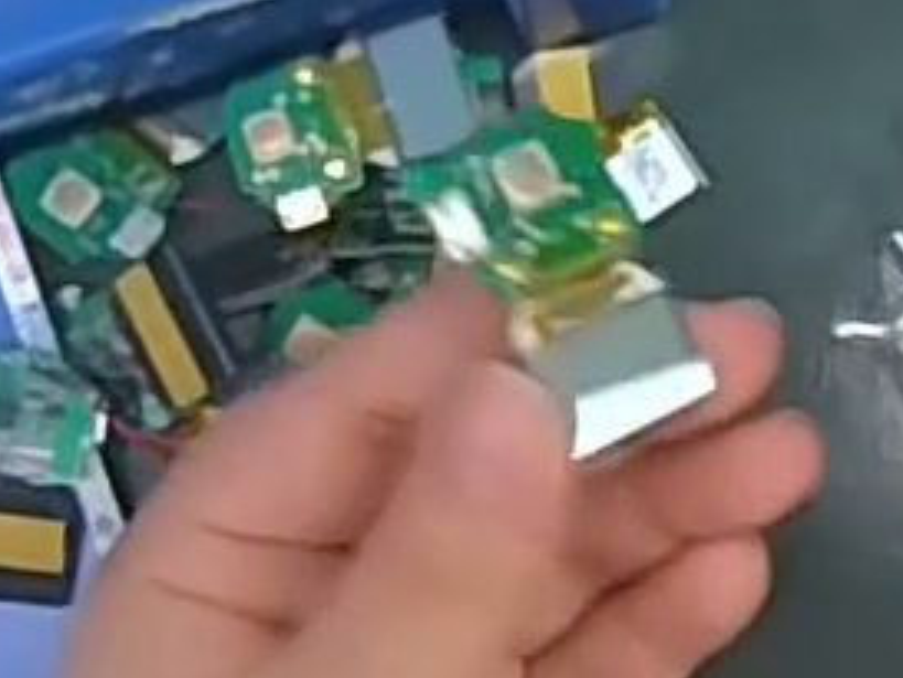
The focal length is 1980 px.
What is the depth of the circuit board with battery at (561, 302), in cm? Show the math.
Opposite edges: (483, 126), (639, 438)
True span ≈ 4.1 cm
Span in the image = √((639 − 483)² + (438 − 126)²) = 349 px
Distance = focal length × true span ÷ span in the image = 1980 × 4.1 ÷ 349 = 23.3 cm
